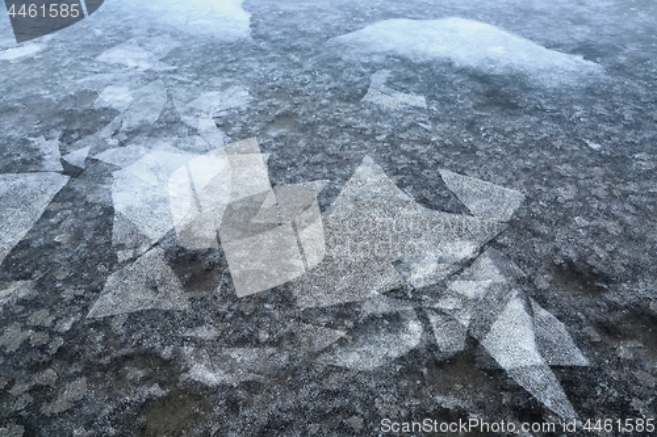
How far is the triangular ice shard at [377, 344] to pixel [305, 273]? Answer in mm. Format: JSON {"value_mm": 312}
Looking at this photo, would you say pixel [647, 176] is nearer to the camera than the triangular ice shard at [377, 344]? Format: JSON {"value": false}
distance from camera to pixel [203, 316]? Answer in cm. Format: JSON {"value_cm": 180.4}
